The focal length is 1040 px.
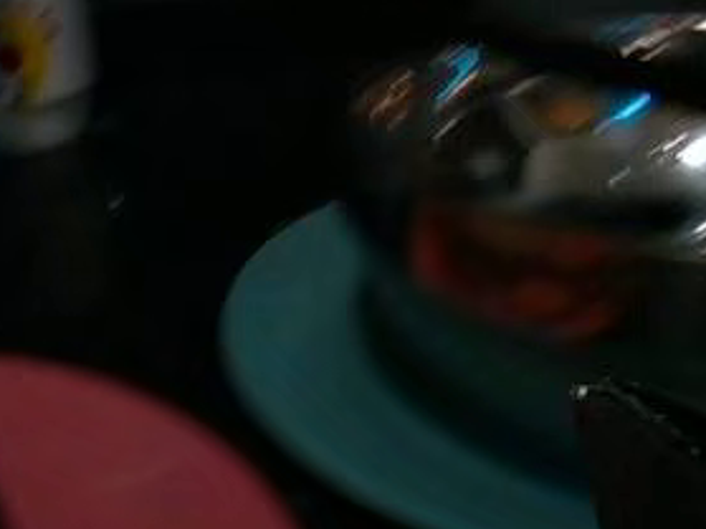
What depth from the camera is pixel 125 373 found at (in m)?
0.283

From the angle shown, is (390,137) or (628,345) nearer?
(628,345)

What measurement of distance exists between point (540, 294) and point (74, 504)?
10.5 cm

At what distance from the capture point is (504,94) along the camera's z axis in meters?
0.279

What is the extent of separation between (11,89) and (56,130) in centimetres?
3.0

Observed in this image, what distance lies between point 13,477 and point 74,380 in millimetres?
33

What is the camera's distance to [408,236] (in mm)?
218

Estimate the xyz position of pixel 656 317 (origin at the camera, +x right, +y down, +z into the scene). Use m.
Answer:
(0.051, 0.009, 0.187)

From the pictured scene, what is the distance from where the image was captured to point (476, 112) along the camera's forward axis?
10.86 inches

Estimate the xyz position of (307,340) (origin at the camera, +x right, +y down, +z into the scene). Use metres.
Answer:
(-0.012, 0.020, 0.274)

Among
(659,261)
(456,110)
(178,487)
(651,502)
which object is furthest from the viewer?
(456,110)

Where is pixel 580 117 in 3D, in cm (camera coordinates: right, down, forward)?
(5.7, -3.8, 27.9)

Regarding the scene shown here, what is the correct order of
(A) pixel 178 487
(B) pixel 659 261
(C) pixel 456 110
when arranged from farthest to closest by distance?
1. (C) pixel 456 110
2. (A) pixel 178 487
3. (B) pixel 659 261

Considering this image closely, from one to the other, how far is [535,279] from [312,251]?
136 mm

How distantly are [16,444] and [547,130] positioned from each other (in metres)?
0.156

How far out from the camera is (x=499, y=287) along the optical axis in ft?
0.665

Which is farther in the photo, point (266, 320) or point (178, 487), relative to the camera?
point (266, 320)

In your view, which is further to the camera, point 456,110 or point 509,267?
point 456,110

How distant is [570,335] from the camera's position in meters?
0.198

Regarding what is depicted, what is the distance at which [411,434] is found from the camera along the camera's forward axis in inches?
9.39

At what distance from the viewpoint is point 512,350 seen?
0.211 meters

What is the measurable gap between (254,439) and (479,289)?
7.6 cm

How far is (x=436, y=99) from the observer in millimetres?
269
